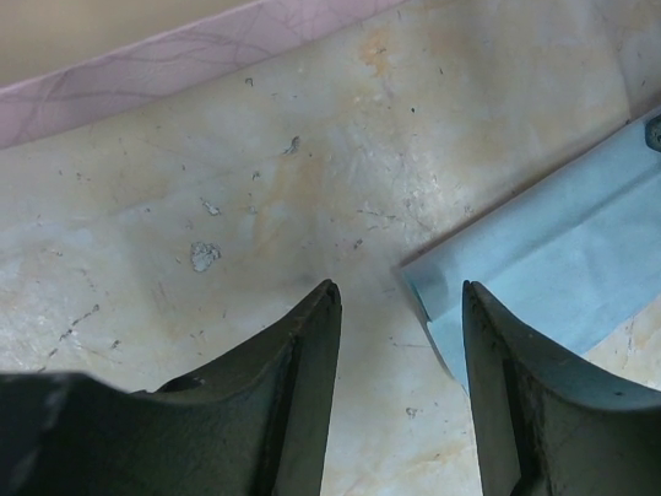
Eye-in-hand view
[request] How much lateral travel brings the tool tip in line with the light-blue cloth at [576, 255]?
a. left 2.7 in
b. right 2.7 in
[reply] b
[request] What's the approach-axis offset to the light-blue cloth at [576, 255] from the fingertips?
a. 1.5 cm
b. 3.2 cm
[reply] b
